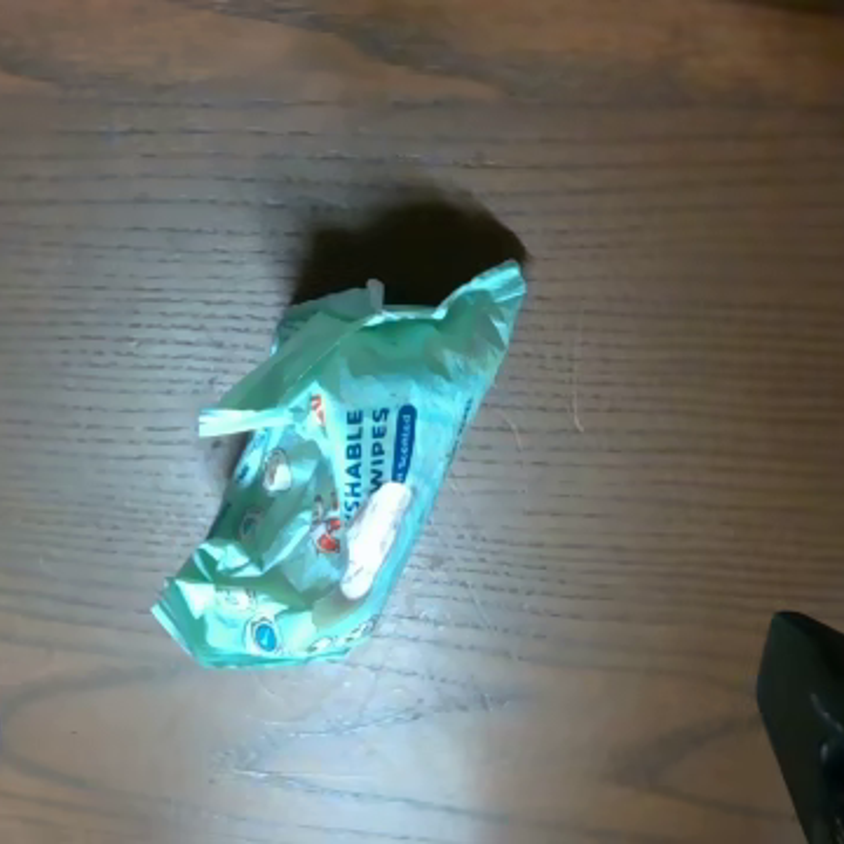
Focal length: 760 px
Input: Tell me the distance from the viewpoint to the mint-green wipes packet.
A) 32.3 cm
B) 16.1 cm
Output: B
Input: how far sideways is the mint-green wipes packet from the tool tip
I need it in cm.
Output: 0.3 cm left
